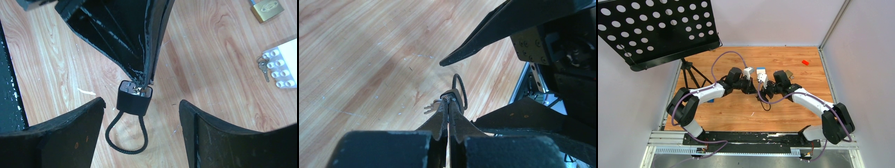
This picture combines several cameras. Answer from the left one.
- Along the tool's pointing axis, how far past the tip is the brass padlock at pixel 268,9, in inches?
- ~6.2in
- Along the tool's pointing axis, how far past the tip is the white studded brick at pixel 284,63, in inches?
- ~2.9in
- Which direction and how far sideways to align the fingertips with the white studded brick at pixel 284,63, in inches?
- 7.9in right
- Should the hand be moved left or right to match up with the brass padlock at pixel 268,9?
- right
